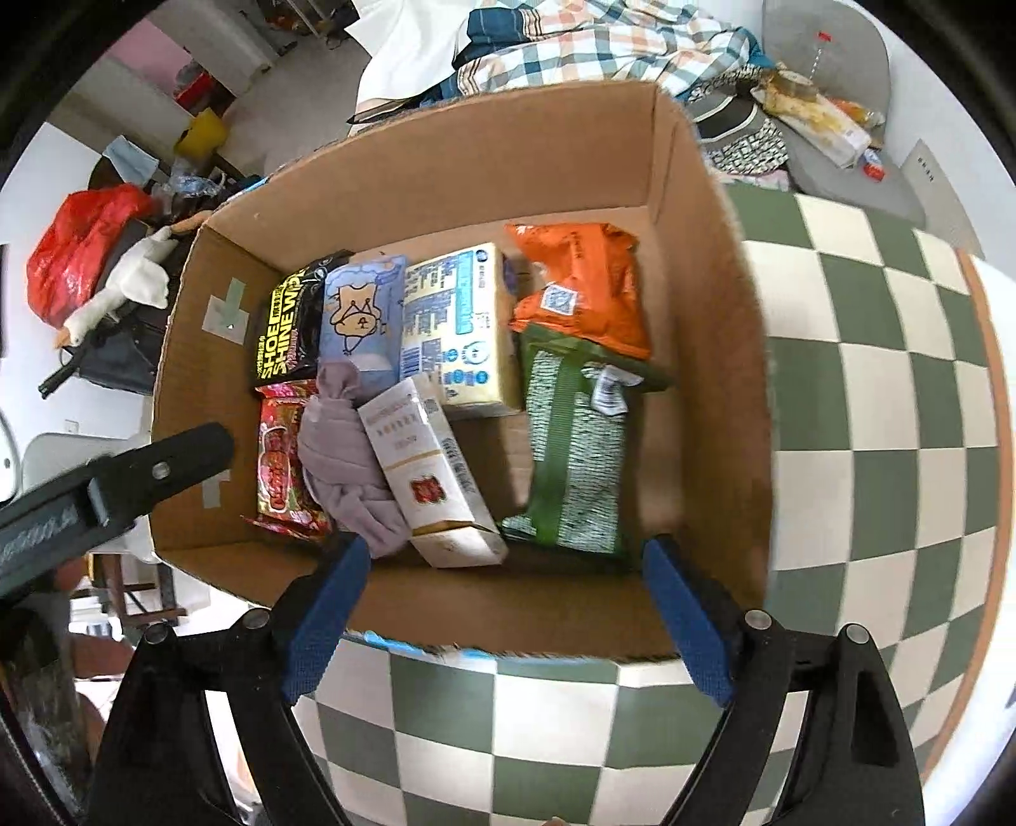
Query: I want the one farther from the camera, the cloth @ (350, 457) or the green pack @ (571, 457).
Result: the cloth
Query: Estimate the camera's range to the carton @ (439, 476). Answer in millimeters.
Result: ~199 mm
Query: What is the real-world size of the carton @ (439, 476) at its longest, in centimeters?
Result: ~10.6 cm
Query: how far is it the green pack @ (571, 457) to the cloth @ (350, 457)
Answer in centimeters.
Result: ~12.8 cm
